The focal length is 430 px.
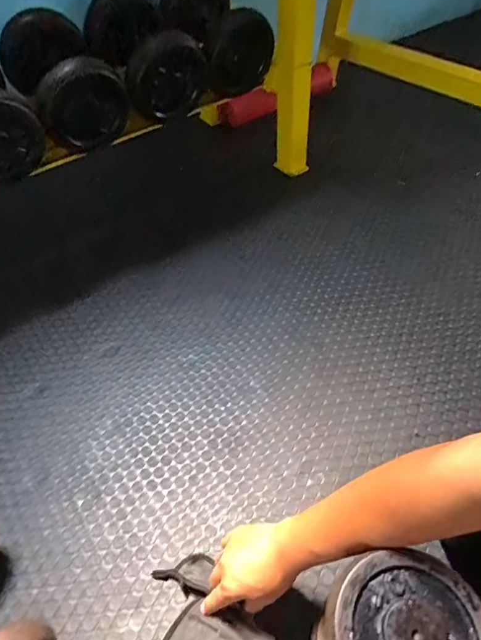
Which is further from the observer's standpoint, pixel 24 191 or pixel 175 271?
pixel 175 271

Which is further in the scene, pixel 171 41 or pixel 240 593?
pixel 171 41

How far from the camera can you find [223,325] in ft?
2.867

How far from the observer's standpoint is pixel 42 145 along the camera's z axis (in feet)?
2.727

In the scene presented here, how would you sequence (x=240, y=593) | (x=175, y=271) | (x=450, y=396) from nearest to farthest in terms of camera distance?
(x=240, y=593)
(x=450, y=396)
(x=175, y=271)

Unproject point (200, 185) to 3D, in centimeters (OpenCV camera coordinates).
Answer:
(-9.6, -32.7, 105.9)

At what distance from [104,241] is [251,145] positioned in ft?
1.623

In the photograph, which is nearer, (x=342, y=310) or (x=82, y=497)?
(x=82, y=497)

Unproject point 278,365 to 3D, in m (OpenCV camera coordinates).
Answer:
(0.071, 0.087, 0.808)

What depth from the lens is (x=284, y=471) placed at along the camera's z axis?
676mm

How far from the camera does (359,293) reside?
3.024 ft

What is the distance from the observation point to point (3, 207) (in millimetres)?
855

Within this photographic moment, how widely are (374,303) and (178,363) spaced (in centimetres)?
42.3

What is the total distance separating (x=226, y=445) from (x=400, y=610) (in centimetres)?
38.1

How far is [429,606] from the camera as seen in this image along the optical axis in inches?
14.69

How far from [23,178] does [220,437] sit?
2.049 feet

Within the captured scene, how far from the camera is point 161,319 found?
2.957 feet

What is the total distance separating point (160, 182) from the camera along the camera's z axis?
1006 mm

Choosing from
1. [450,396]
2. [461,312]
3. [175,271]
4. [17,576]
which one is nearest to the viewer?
[17,576]

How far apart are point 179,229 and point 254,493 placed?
65.3 centimetres

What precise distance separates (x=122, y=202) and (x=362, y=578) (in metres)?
0.857

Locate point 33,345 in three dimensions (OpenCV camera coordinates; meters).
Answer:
(-0.414, 0.052, 0.865)

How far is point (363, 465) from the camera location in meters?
0.674
